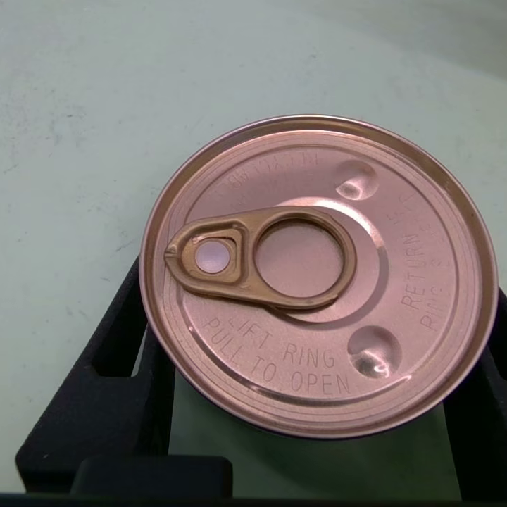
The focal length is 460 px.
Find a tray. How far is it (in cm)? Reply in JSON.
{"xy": [10, 117], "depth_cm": 15.6}
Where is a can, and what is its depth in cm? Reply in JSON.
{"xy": [320, 266], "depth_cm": 8.9}
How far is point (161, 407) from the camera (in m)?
0.09
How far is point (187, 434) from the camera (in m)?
0.11
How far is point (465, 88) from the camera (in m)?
0.14
